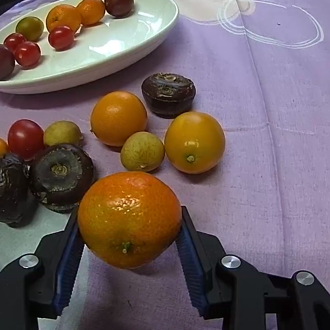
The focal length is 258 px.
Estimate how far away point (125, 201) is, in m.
0.095
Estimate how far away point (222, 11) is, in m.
0.298
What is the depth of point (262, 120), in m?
0.176
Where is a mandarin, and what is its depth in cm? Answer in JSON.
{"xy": [130, 219], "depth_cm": 9.2}
